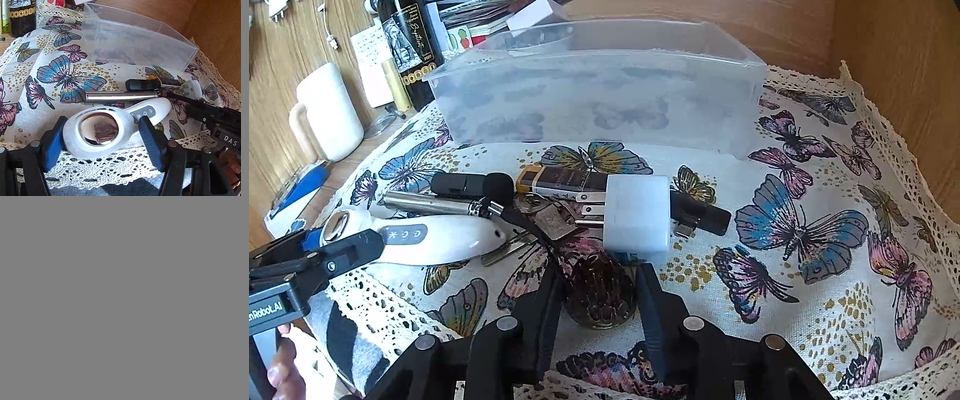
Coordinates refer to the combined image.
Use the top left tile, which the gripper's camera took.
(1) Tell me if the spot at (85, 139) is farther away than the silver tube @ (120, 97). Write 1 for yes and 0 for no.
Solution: 0
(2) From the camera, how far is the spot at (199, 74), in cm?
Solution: Depth: 33.7 cm.
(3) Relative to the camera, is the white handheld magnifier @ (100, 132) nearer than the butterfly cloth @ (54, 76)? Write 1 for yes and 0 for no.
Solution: 1
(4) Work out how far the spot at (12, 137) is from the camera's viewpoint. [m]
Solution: 0.078 m, roughly.
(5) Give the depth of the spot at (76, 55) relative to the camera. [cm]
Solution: Looks like 19.6 cm.
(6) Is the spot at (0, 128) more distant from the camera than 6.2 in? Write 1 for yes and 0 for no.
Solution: 0
